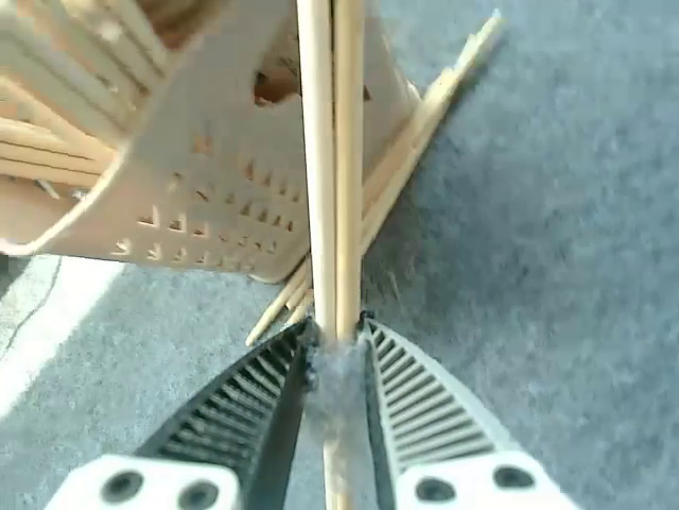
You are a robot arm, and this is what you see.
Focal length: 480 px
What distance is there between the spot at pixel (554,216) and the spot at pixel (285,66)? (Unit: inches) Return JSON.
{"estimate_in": 6.2}
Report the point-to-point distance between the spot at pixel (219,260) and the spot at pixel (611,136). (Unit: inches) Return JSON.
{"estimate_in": 8.0}
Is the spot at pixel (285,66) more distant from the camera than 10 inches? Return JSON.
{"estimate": false}
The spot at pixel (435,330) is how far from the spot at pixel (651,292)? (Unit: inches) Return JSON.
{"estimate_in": 4.1}
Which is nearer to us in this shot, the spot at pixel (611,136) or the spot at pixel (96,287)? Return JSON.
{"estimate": "spot at pixel (611,136)"}
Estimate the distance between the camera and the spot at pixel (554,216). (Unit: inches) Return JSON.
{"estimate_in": 9.7}
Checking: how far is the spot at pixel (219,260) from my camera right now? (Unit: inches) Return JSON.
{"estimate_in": 8.9}
